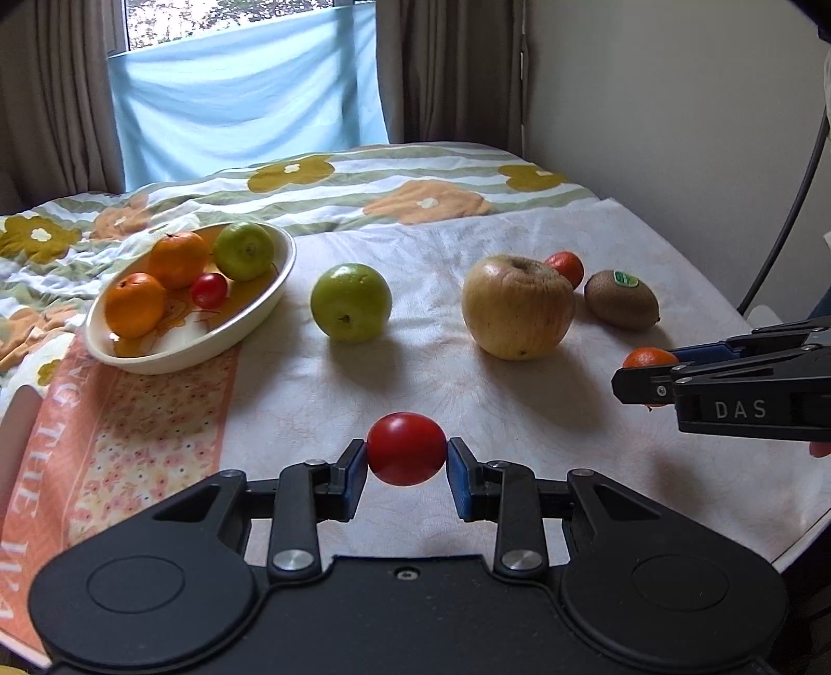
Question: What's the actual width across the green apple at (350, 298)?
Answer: around 53 millimeters

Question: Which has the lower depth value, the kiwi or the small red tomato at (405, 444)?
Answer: the small red tomato

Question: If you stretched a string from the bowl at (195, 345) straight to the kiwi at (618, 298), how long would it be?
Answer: around 299 millimeters

